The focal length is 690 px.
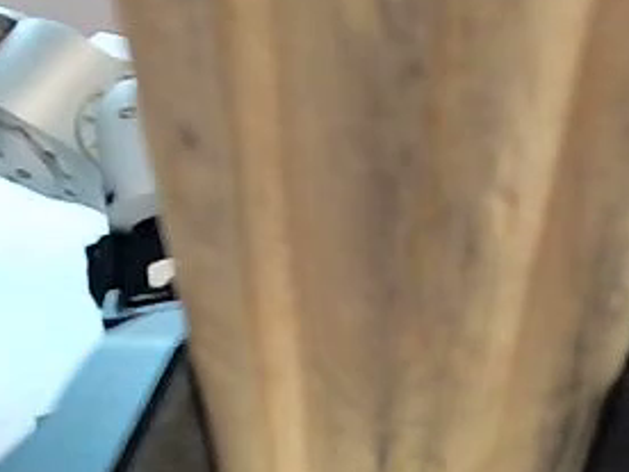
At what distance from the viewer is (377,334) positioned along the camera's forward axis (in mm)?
64

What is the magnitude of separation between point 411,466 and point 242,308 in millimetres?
24

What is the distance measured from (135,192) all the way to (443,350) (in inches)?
8.47

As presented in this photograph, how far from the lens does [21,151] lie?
0.947ft

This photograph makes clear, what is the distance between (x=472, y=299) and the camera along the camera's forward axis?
6.1cm

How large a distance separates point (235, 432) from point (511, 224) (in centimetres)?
3.7

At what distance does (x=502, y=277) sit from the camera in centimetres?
6.1

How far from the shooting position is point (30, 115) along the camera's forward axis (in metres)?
0.277

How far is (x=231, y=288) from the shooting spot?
0.217 feet

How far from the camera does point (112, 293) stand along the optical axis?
0.862ft

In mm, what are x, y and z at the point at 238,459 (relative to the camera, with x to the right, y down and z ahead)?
(-8, 25, 77)

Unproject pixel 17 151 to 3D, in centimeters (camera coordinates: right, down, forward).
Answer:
(-11.6, -3.2, 29.0)

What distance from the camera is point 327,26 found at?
0.056 meters

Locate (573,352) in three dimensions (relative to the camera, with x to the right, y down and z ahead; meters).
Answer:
(0.025, 0.011, 0.065)

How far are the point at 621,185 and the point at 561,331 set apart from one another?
15 millimetres

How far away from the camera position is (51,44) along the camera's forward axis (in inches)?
11.58

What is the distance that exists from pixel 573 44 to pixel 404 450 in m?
0.041
